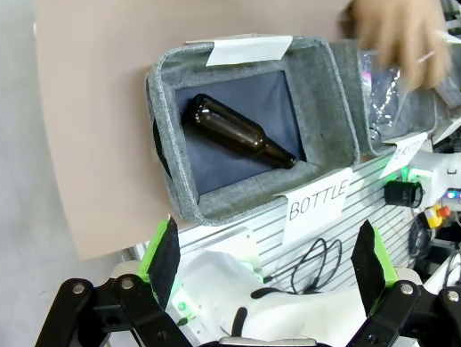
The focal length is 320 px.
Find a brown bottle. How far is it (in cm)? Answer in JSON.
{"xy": [214, 120], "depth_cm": 43.1}
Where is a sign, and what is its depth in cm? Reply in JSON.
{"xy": [317, 202], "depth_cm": 46.6}
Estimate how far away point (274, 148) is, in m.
0.50
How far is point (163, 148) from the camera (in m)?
0.39
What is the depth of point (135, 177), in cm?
43.4
